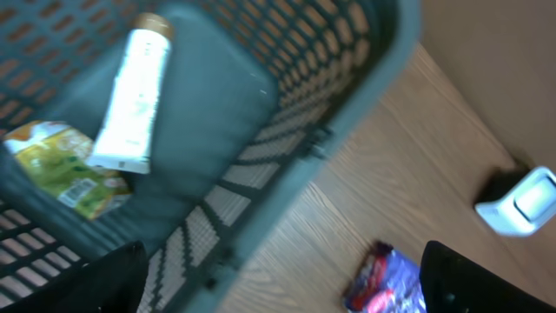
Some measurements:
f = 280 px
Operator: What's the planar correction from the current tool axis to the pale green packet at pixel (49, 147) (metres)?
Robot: left: 0.262 metres, then down: 0.058 metres
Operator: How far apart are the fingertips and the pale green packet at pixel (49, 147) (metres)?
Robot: 0.347 metres
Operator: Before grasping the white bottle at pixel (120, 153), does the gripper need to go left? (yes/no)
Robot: yes
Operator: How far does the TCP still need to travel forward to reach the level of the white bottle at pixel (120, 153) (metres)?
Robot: 0.243 metres
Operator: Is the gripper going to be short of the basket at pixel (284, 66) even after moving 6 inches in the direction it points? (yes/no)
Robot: yes
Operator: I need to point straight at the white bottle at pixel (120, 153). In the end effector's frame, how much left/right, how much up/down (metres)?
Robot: left: 0.196 metres, then down: 0.076 metres
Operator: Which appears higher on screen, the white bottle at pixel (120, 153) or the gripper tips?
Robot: the white bottle at pixel (120, 153)
